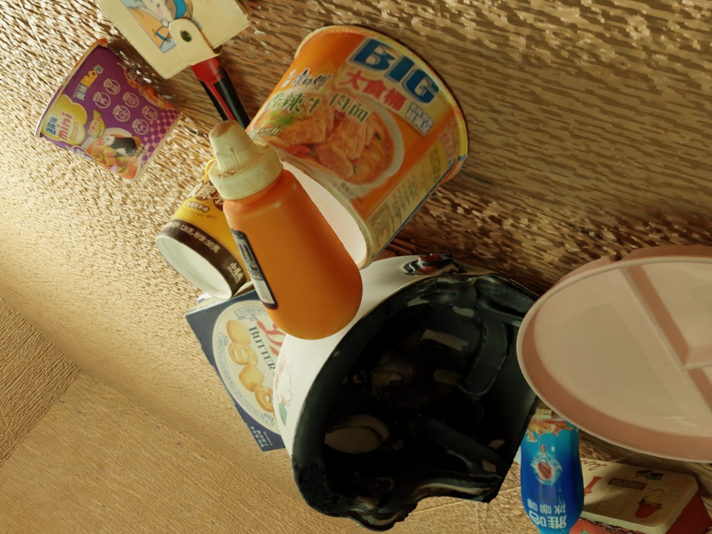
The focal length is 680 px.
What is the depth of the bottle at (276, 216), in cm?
41.9
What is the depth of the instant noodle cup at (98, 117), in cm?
64.8
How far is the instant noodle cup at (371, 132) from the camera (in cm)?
48.5
